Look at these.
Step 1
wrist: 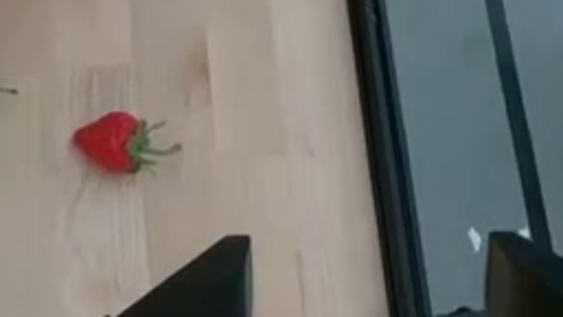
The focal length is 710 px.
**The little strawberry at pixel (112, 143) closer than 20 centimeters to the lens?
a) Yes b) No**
b)

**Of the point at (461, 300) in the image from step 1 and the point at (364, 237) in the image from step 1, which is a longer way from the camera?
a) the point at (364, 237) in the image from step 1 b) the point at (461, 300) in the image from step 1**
b)

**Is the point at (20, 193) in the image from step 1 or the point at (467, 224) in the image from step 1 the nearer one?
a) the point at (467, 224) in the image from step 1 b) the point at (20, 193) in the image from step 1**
b)

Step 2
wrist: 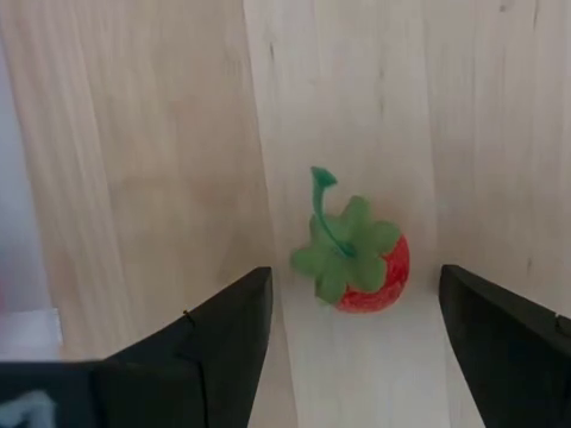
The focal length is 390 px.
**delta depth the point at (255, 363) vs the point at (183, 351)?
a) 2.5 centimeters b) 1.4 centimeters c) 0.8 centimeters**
a)

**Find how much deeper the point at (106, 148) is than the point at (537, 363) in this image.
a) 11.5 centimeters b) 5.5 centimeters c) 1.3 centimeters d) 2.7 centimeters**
b)

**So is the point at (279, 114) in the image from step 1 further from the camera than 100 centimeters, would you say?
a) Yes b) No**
b)

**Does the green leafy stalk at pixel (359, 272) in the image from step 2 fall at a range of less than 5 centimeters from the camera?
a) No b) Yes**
a)

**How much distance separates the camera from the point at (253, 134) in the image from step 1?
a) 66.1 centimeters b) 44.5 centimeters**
b)

